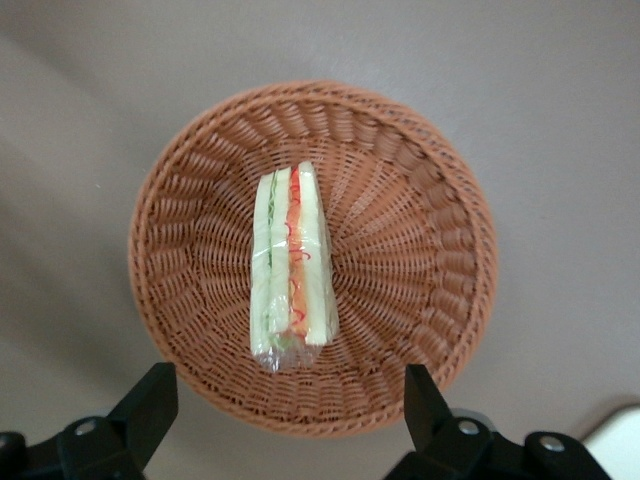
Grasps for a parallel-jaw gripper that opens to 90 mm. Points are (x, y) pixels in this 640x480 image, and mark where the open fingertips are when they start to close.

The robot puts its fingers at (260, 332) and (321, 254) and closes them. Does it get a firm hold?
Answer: No

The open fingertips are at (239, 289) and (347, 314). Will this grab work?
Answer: Yes

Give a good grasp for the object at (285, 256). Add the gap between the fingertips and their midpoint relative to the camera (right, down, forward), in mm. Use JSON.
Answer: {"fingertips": [[239, 300], [342, 289]], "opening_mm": 72, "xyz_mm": [-22, 34, 263]}

